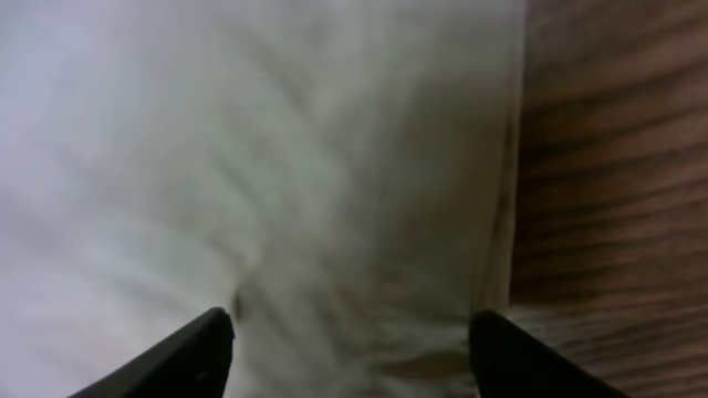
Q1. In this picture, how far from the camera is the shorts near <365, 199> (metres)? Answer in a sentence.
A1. Relative to the camera, the shorts near <365, 199> sits at a depth of 0.102 metres.

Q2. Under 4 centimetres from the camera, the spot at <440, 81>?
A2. no

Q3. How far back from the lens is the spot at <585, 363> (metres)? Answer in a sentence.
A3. The distance from the camera to the spot at <585, 363> is 0.105 metres.

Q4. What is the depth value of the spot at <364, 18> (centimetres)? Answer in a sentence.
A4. The spot at <364, 18> has a depth from the camera of 9.1 centimetres.

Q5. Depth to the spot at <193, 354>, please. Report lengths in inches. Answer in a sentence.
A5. The spot at <193, 354> appears at a camera distance of 2.9 inches.

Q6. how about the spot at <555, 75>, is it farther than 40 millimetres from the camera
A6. yes

